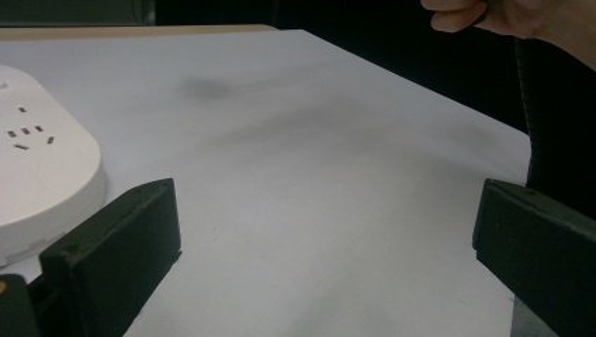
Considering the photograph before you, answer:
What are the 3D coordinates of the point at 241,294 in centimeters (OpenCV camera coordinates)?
(-3.2, 7.0, 16.9)

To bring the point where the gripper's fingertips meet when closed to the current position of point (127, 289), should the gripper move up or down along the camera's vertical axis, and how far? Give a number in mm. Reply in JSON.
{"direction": "down", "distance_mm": 18}

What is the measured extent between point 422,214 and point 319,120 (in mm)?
156

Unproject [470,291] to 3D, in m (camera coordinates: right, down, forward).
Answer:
(0.122, 0.087, 0.214)

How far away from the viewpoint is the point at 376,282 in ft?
0.652

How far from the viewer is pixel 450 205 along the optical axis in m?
0.292

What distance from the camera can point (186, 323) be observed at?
15.0cm

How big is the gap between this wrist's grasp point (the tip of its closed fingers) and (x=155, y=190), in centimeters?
5.9

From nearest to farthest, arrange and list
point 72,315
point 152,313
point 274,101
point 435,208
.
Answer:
point 72,315 < point 152,313 < point 435,208 < point 274,101

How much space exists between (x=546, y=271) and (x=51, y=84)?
361 mm

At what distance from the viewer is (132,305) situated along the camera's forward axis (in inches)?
2.58

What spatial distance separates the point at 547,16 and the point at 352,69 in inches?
13.05

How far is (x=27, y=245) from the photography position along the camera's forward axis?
145 millimetres

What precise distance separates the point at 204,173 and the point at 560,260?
0.216m

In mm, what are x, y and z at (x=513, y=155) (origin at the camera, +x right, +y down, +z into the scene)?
(307, -19, 431)

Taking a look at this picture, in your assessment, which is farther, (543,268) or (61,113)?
(61,113)

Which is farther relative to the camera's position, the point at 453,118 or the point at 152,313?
the point at 453,118

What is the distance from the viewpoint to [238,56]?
445mm

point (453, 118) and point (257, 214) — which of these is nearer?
point (257, 214)

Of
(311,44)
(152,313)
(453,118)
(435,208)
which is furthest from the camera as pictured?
(311,44)

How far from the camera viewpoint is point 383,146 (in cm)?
34.8

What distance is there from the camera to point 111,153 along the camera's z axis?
0.745 ft

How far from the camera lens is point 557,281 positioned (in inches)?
2.44

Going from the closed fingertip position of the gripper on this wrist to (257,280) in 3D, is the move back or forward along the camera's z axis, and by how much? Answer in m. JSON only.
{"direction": "forward", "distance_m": 0.065}

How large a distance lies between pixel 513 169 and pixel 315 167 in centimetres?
28.8

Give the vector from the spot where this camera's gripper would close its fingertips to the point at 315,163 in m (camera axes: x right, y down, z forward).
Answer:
(0.007, -0.012, 0.173)

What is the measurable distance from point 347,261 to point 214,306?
91 mm
